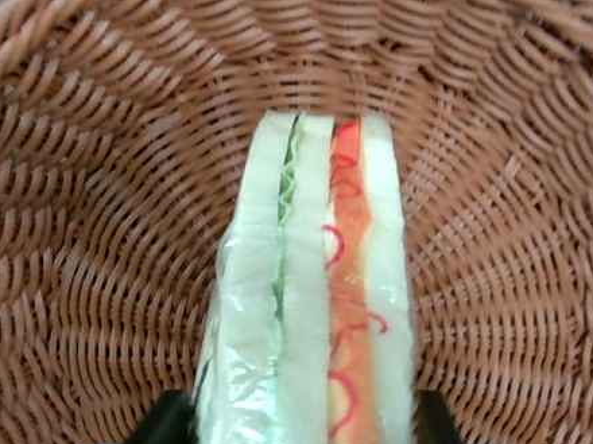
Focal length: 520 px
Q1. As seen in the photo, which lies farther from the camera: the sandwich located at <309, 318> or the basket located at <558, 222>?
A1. basket

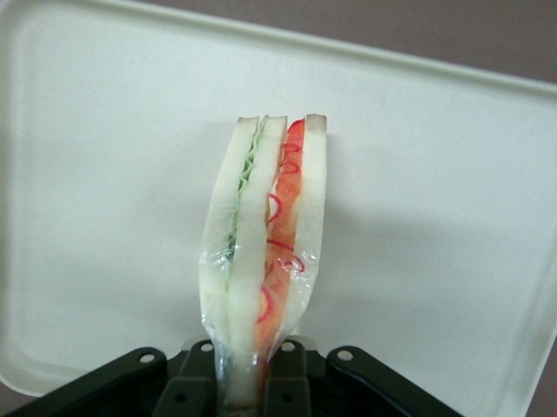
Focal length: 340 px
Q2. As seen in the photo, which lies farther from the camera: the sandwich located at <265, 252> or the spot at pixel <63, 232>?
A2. spot at pixel <63, 232>

